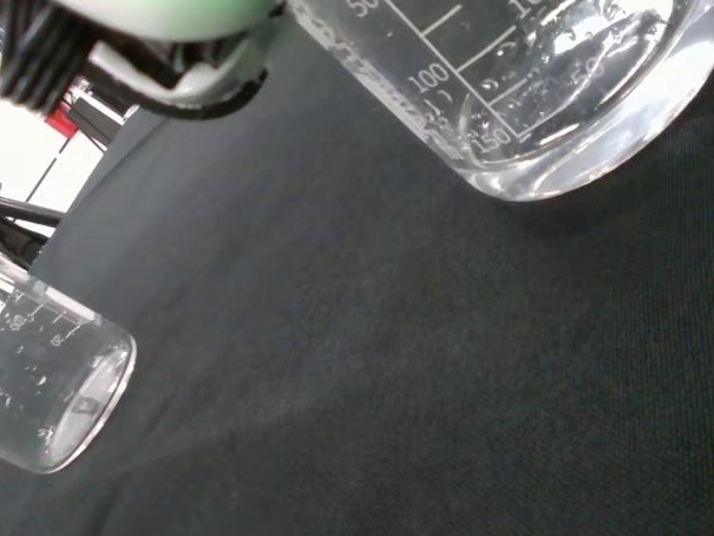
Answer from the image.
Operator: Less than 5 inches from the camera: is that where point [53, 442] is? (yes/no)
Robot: no
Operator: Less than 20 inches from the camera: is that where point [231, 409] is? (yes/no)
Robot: yes
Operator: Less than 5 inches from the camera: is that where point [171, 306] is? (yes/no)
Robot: no
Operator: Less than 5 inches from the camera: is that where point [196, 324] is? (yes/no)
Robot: no
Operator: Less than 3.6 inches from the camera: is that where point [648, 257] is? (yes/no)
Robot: no
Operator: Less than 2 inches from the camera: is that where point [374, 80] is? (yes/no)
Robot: no
